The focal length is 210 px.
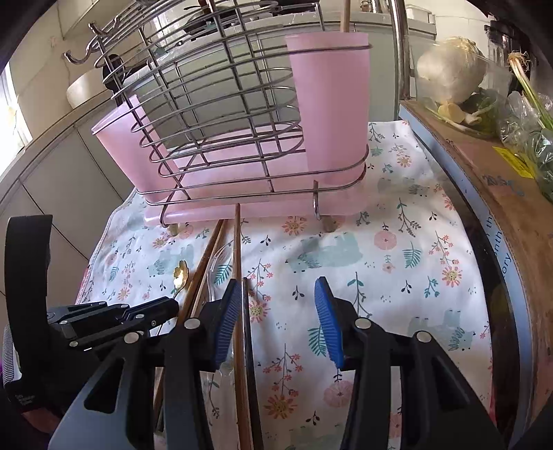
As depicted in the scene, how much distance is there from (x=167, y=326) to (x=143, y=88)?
1.144 metres

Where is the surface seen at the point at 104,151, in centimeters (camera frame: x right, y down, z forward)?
(-82.3, -36.7, 71.9)

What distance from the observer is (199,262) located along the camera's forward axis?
21.0 cm

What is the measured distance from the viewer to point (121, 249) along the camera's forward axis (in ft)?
0.838

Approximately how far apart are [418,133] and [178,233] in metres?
0.446

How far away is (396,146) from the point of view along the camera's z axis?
9.99 inches

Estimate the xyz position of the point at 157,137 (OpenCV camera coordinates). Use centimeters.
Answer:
(-13.5, -10.2, 19.6)

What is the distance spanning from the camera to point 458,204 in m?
0.227

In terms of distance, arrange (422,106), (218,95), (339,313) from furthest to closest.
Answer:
1. (218,95)
2. (422,106)
3. (339,313)

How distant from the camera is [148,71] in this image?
67.2cm

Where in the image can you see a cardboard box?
(501, 194)

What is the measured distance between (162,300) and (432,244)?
0.256 metres

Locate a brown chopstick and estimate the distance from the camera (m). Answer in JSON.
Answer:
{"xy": [237, 242], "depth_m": 0.174}

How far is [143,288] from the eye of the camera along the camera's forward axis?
205 mm

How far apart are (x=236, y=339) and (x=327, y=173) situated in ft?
0.482

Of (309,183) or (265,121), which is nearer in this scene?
(309,183)

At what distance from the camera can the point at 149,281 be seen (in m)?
0.209

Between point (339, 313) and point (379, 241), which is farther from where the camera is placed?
point (379, 241)

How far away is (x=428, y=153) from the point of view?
29.5 centimetres
